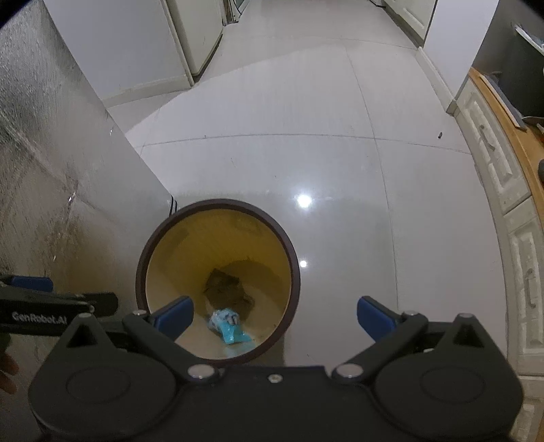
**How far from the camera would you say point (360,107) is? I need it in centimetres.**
78.3 cm

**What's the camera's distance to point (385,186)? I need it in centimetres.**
66.8 cm

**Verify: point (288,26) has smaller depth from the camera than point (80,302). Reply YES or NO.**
NO

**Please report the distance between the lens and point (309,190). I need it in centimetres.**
67.4 cm

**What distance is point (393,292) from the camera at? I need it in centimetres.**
56.8 cm

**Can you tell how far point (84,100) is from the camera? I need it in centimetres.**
27.0 cm

